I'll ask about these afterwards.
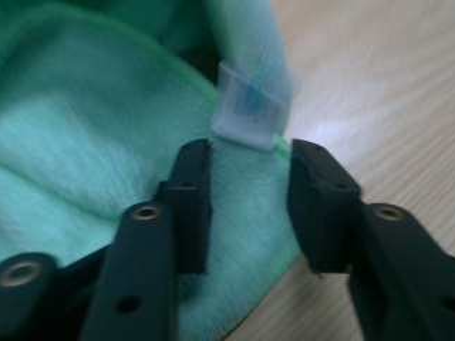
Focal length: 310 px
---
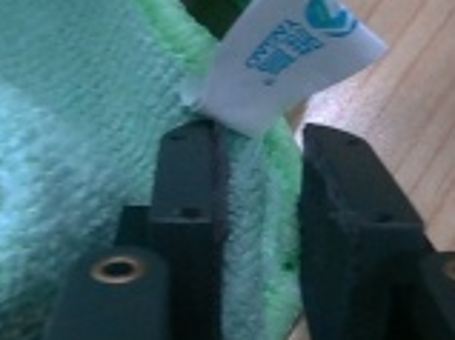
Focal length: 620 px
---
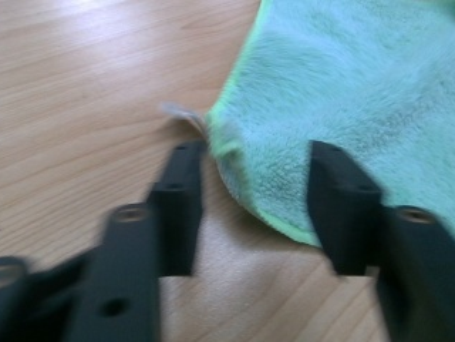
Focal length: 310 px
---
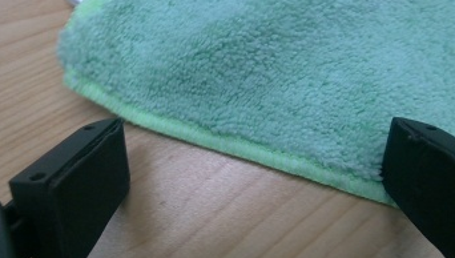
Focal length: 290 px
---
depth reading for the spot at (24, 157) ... 0.10 meters
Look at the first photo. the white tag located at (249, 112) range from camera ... 0.10 meters
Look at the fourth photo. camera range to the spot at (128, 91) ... 0.10 meters
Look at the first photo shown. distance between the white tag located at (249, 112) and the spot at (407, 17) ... 0.10 meters
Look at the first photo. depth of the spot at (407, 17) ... 0.14 meters
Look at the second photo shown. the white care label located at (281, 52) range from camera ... 0.09 meters
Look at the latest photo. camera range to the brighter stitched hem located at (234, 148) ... 0.10 meters
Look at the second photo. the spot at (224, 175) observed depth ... 0.10 meters
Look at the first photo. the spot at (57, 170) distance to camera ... 0.10 meters
